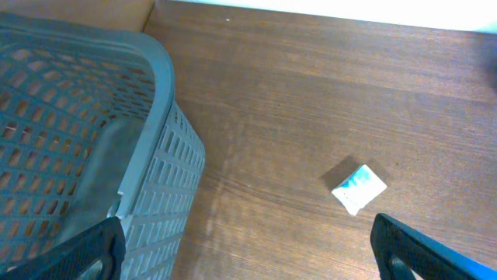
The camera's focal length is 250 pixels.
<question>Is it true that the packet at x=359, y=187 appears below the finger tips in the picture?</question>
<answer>no</answer>
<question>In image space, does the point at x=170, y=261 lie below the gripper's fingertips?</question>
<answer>yes</answer>
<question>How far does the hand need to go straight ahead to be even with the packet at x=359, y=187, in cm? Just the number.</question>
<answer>27.4</answer>
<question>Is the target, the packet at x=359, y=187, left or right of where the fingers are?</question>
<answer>right</answer>
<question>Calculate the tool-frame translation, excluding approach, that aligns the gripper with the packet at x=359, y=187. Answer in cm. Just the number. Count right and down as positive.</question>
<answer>(18.4, 18.3)</answer>
